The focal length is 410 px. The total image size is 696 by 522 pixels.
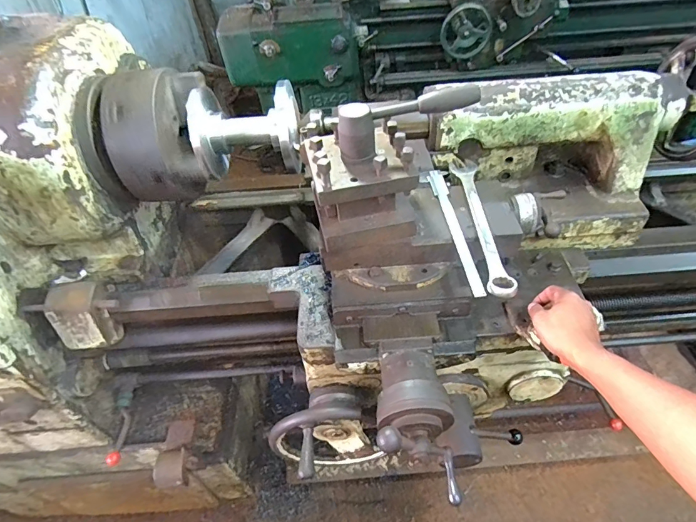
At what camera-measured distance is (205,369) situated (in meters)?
1.030

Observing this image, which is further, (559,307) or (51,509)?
(51,509)

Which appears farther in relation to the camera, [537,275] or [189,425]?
[189,425]

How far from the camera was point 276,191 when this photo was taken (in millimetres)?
1053

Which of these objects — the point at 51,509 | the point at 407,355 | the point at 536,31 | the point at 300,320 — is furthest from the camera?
the point at 536,31

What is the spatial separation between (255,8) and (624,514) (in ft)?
7.937

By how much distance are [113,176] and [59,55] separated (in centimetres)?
19.5

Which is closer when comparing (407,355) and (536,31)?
(407,355)

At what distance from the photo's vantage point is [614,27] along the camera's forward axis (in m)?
2.020

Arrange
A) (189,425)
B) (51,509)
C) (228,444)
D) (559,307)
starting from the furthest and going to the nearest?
(51,509)
(228,444)
(189,425)
(559,307)

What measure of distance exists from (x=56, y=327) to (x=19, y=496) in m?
0.786

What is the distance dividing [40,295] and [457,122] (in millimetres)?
817

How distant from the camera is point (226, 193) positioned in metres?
1.056

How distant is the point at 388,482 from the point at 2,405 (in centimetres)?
103.5

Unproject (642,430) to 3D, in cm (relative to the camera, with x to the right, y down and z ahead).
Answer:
(30.6, 17.6, 41.2)

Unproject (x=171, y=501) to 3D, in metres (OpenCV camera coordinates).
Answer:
(-0.518, 0.710, 1.250)

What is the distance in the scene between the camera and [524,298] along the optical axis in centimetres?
67.9

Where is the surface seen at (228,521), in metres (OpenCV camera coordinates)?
(-0.360, 0.792, 1.276)

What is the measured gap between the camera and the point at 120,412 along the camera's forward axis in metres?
0.981

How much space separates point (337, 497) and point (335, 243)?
1.064m

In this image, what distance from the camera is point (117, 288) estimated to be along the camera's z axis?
0.831m

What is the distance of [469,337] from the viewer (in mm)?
640

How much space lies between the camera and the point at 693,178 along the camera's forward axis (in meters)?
1.043
